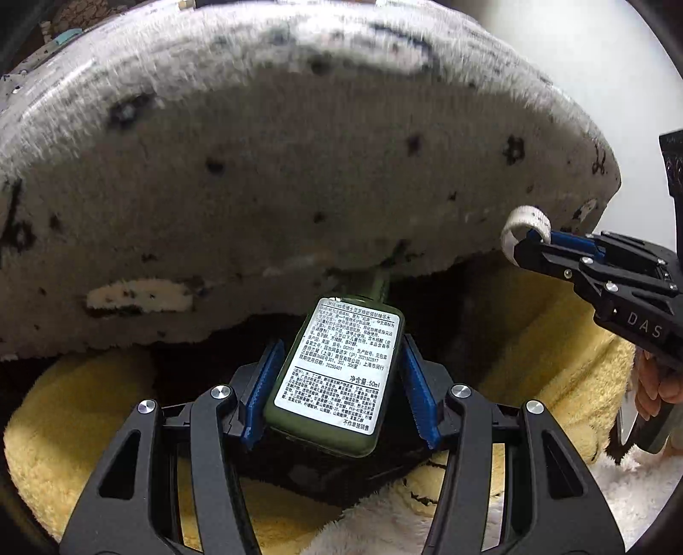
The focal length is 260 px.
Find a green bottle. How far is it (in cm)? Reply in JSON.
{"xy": [337, 376], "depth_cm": 8.5}
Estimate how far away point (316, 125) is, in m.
0.11
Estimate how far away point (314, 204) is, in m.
0.14
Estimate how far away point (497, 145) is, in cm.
14.8
